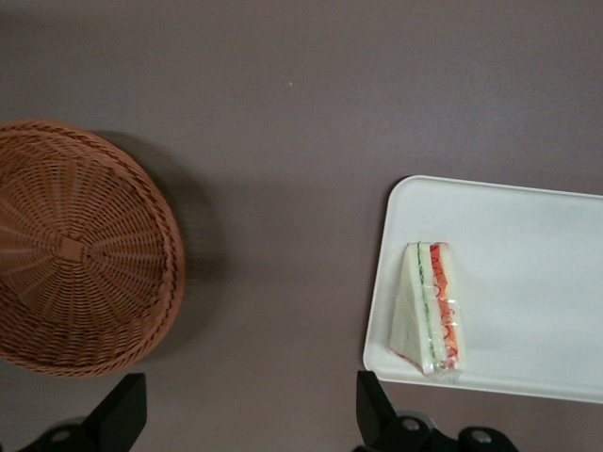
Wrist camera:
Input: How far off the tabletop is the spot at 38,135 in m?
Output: 0.058 m
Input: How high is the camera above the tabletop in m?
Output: 0.430 m
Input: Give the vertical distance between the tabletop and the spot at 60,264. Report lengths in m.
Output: 0.017 m
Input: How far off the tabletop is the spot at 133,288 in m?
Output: 0.015 m
